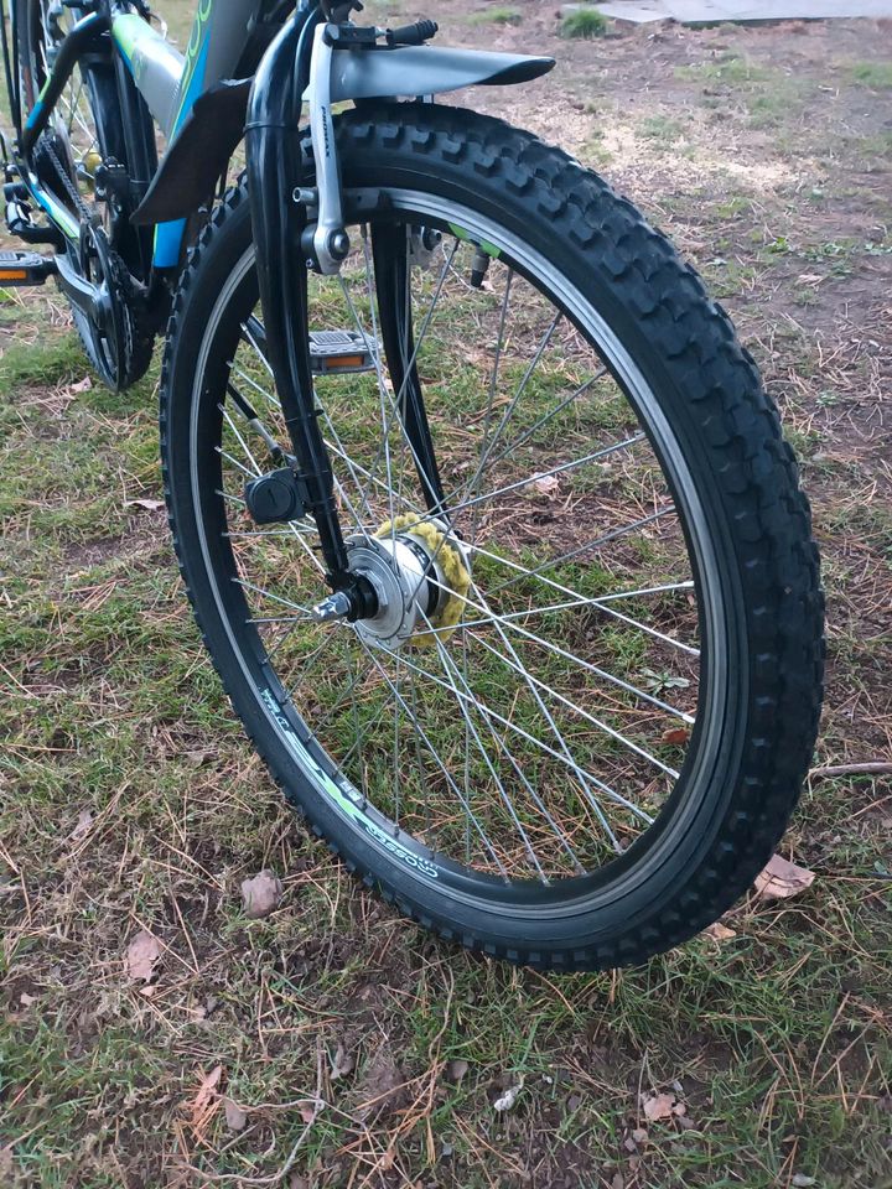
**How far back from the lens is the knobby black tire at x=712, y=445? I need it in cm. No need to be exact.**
82 centimeters

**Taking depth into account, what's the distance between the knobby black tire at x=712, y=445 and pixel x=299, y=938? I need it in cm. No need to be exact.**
55 centimeters

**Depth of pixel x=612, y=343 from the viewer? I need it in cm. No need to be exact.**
85 centimeters

